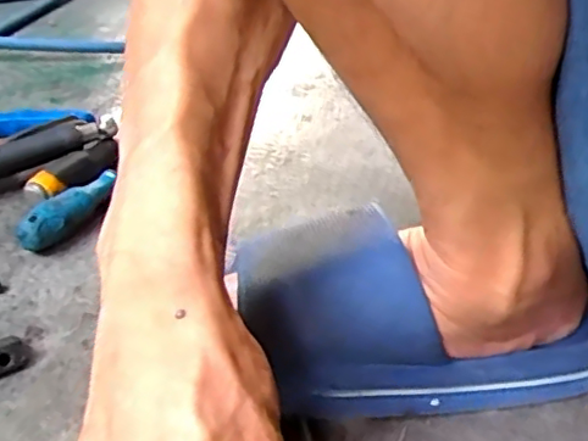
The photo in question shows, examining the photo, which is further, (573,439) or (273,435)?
(573,439)

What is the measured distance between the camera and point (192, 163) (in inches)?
10.25

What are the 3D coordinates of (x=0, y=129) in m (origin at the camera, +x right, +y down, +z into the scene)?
(-0.261, -0.082, 0.620)

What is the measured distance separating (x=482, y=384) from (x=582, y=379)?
63mm

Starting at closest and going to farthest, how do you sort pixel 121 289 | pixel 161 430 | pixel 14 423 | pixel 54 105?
pixel 161 430 → pixel 121 289 → pixel 14 423 → pixel 54 105

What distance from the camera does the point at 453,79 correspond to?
0.762 feet

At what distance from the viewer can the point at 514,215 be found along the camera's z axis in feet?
1.074

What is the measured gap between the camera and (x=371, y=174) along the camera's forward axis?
60.6cm

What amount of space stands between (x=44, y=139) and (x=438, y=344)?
361 mm

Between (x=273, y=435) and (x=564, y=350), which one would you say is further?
(x=564, y=350)

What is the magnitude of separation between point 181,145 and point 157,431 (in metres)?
0.102

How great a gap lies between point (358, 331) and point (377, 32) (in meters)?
0.161

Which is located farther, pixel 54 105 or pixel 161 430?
pixel 54 105

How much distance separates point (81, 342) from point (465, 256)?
9.09 inches

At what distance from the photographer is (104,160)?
556mm

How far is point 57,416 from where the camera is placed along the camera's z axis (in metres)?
0.371

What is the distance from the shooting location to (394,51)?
0.248 metres

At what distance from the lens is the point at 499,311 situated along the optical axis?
0.344 metres

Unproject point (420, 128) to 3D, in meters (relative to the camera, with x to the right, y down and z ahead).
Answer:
(0.053, -0.039, 0.286)

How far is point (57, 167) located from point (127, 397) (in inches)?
12.92

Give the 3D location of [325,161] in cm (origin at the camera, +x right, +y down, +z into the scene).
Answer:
(2.8, -5.4, 62.4)

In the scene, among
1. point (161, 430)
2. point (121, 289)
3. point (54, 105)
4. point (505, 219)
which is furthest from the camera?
point (54, 105)

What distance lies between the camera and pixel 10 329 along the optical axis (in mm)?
423
